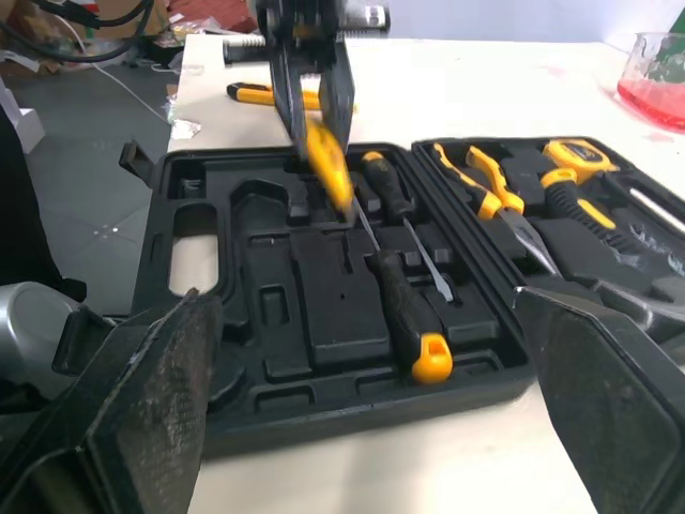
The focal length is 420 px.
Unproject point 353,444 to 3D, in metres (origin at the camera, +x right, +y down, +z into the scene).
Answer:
(0.005, 0.081, 0.181)

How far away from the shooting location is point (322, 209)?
298 millimetres

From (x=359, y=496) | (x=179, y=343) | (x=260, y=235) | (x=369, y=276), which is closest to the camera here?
(x=179, y=343)

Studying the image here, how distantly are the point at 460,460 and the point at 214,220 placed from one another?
19.8 cm

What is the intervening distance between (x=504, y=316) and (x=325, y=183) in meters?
0.119

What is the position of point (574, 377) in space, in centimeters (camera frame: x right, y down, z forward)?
(4.3, 2.2, 7.7)

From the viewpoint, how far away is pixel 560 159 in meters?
0.344

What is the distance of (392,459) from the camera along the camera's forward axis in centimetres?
17.7

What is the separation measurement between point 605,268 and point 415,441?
0.159 m

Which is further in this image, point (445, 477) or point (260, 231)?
point (260, 231)

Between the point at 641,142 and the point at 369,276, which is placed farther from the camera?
the point at 641,142

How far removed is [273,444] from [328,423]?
0.084 feet

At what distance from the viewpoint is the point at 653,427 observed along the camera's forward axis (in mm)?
58

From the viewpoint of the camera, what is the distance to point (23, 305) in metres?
0.329

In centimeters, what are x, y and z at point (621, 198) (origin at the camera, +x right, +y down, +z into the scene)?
(21.1, -4.6, 31.3)

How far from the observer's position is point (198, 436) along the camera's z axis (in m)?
0.082

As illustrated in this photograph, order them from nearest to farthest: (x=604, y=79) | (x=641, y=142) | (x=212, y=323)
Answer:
(x=212, y=323)
(x=641, y=142)
(x=604, y=79)

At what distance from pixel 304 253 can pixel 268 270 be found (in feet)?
0.081

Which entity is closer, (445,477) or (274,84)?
(445,477)

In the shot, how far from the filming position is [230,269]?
227 millimetres

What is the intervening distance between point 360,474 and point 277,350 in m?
0.068

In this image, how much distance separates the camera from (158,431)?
0.064m

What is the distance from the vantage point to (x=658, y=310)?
22.2 centimetres
